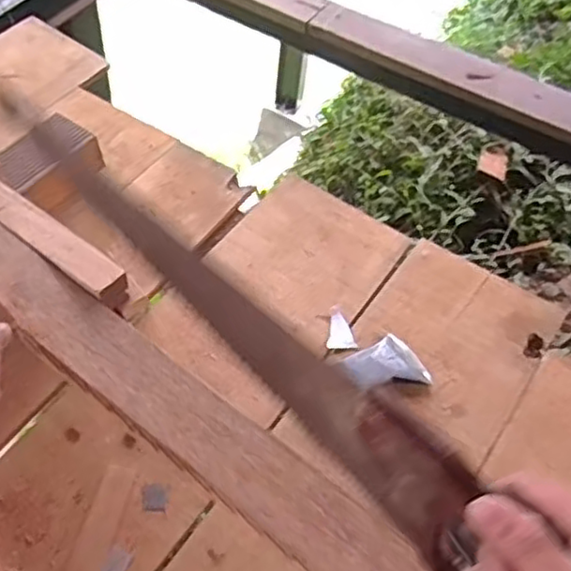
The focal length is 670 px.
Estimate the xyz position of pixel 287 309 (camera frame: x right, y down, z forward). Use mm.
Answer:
(2, 29, 794)

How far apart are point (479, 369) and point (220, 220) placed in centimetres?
35.6

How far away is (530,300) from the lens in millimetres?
820

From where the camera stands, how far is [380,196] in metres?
2.224

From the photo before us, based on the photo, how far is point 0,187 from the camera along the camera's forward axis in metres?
0.604

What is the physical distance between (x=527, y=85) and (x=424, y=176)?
1136 mm

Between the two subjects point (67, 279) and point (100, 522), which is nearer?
point (67, 279)

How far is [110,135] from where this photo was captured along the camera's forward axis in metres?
0.927

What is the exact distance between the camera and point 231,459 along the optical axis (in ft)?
1.627

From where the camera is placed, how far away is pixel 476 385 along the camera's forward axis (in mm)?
747

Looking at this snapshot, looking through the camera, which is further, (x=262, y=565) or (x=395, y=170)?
(x=395, y=170)

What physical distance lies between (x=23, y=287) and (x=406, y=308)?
1.450 feet

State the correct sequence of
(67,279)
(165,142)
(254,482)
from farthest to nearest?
1. (165,142)
2. (67,279)
3. (254,482)

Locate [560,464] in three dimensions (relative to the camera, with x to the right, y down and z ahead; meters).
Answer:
(0.281, 0.184, 0.707)

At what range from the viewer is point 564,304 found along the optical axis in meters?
2.094

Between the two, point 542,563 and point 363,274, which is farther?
point 363,274

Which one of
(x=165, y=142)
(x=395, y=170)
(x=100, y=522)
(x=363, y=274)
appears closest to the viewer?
(x=100, y=522)

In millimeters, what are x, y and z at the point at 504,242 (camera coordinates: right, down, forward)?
(682, -133, 2166)

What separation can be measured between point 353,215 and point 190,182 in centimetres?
21.8

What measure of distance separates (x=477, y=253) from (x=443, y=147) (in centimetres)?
38.0

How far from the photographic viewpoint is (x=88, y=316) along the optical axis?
0.540 m

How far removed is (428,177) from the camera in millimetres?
2221

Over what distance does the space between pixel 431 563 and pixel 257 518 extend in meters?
0.130
